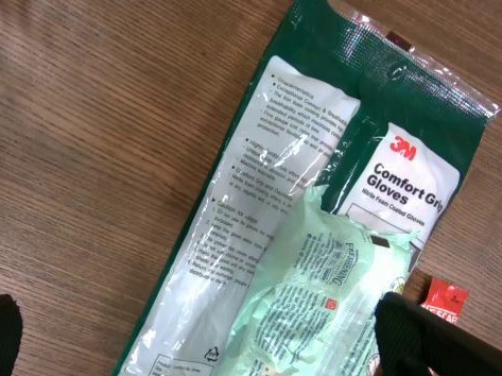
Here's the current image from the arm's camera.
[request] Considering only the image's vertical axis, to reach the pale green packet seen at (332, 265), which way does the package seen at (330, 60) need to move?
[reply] down
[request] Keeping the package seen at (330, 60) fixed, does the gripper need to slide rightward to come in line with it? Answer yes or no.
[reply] yes
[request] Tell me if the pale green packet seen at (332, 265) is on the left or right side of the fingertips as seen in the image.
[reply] right
